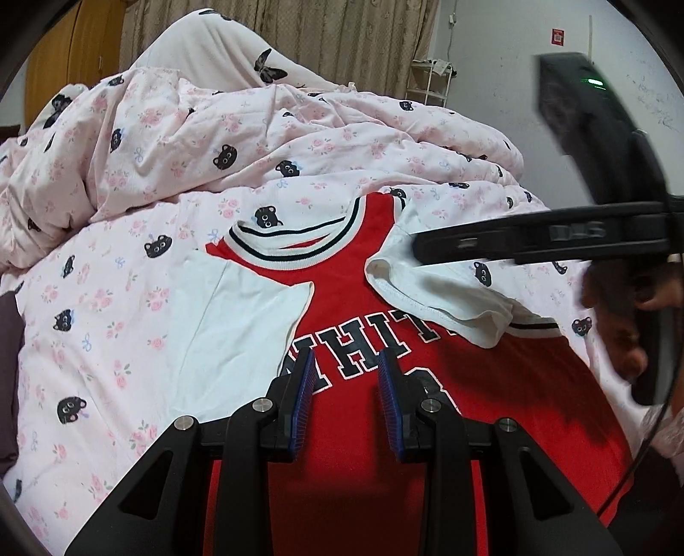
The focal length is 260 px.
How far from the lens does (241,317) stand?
170mm

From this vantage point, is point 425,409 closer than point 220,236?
Yes

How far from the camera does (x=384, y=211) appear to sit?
25.5 cm

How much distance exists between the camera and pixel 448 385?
147 mm

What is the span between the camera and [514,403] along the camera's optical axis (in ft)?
0.45

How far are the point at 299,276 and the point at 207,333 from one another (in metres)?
0.09

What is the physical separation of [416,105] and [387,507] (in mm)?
562

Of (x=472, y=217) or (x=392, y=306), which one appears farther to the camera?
(x=472, y=217)

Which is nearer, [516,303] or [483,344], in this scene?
[483,344]

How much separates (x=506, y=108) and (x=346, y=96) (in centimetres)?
135.5

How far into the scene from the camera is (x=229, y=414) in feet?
0.39

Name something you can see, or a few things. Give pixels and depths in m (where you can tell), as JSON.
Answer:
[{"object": "pink quilt", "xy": [213, 141], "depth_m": 0.249}, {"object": "bed", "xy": [107, 342]}, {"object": "red jersey", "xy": [354, 448], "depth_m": 0.116}]

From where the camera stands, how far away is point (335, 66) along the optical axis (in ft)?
4.43

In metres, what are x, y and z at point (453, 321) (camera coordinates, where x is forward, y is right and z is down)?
(0.185, 0.084, 0.025)

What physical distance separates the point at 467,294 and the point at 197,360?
0.19 meters

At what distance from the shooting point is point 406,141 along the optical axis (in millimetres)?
353

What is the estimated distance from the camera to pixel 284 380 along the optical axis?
0.09 m

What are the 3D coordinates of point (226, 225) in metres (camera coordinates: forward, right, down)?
(0.243, -0.118, -0.064)
